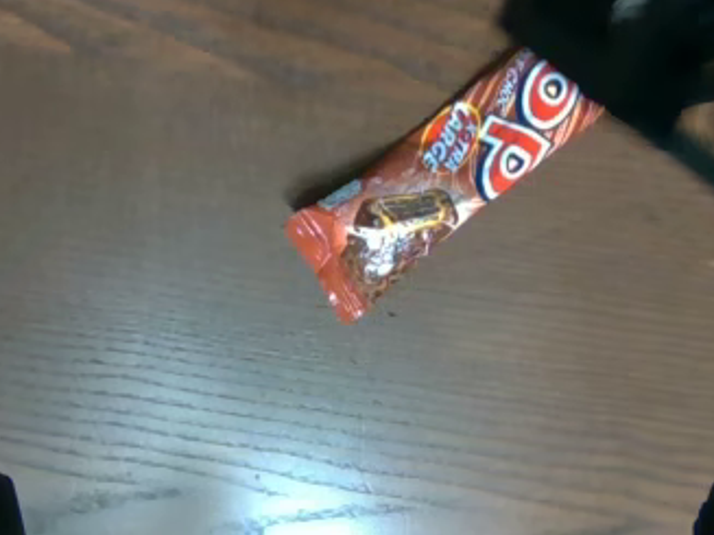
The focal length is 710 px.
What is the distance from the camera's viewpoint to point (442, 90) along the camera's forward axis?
0.987ft

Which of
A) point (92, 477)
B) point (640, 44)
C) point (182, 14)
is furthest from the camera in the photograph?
point (92, 477)

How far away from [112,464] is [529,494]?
0.625 ft

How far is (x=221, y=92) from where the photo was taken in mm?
292

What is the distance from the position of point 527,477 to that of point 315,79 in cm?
20.4

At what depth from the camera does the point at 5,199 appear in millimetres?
290

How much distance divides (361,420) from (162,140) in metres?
0.15

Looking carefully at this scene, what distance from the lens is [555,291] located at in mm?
319

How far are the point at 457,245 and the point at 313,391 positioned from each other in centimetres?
9.1

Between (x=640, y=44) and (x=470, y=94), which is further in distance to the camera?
(x=470, y=94)

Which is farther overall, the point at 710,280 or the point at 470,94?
the point at 710,280

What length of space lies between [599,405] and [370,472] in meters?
0.11

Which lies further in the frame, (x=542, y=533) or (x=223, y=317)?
(x=542, y=533)

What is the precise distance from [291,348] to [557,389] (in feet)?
0.41

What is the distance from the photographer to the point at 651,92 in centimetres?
14.8

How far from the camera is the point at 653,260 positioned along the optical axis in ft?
1.05

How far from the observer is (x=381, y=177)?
288 mm

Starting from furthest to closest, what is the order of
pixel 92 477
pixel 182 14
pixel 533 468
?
pixel 533 468 → pixel 92 477 → pixel 182 14

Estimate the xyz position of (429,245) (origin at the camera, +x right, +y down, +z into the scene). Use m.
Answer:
(0.029, -0.009, 0.287)

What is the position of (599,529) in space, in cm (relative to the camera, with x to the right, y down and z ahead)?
(11.6, 12.5, 33.9)

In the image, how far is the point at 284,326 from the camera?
309 mm

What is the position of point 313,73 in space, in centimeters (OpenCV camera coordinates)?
(-1.8, -8.1, 29.5)

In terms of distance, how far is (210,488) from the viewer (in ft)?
1.04
